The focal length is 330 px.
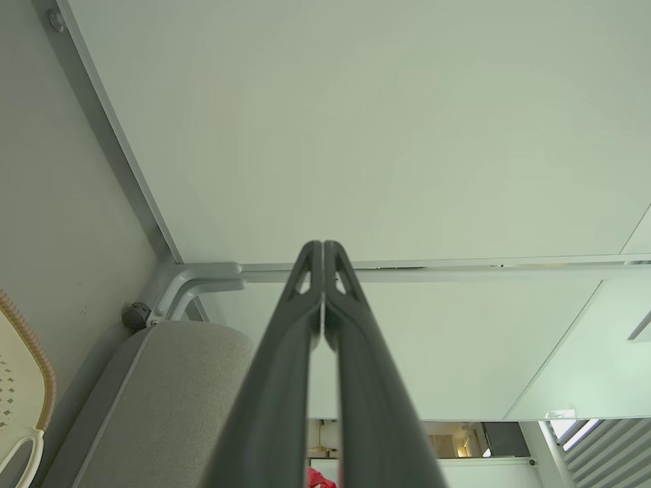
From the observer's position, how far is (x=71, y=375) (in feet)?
1.953

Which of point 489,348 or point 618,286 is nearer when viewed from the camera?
point 618,286

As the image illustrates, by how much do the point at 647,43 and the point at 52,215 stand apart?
1.042 meters

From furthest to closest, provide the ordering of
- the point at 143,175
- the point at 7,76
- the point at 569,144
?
the point at 143,175, the point at 569,144, the point at 7,76

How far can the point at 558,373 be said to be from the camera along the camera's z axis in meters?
1.215

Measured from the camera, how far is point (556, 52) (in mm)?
533

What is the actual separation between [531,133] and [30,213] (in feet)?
2.943

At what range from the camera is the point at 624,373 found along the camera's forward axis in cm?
121.3

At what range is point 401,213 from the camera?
2.522ft

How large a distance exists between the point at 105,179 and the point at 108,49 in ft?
0.889

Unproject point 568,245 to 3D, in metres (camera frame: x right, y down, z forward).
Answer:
(0.587, 0.002, 0.816)

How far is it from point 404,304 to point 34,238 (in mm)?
868

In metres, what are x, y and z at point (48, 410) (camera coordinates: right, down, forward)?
(-0.335, 0.203, 0.382)

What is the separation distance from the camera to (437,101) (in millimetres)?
596

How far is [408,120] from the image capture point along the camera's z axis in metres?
0.622

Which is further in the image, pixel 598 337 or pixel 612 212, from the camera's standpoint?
pixel 598 337

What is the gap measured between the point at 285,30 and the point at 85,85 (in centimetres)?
43.9

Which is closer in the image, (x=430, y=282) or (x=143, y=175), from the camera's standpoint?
(x=143, y=175)

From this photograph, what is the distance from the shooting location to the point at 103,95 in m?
0.593

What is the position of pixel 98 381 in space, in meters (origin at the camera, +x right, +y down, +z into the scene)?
(-0.427, 0.261, 0.607)

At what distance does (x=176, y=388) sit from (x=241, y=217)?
0.382 m

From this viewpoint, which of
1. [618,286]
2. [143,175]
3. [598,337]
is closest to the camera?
[143,175]

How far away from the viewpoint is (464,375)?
1238mm
